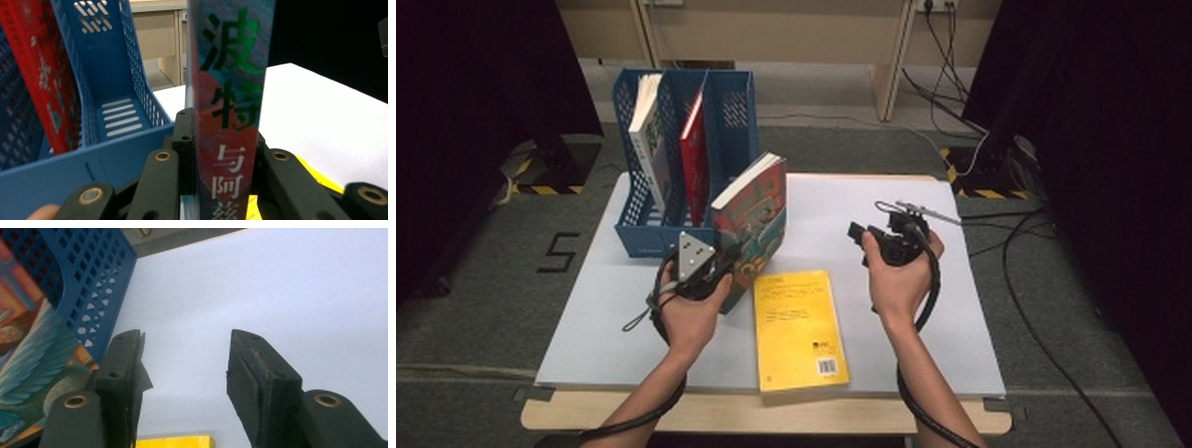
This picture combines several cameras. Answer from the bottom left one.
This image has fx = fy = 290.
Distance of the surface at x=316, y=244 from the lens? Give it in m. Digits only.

0.340

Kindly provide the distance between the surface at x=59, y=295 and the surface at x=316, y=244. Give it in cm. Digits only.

34.1

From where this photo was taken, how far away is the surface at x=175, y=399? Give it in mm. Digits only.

288

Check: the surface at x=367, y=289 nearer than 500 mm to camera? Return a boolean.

True

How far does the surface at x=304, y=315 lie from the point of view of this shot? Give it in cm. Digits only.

29.2

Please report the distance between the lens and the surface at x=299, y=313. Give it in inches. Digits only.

11.6

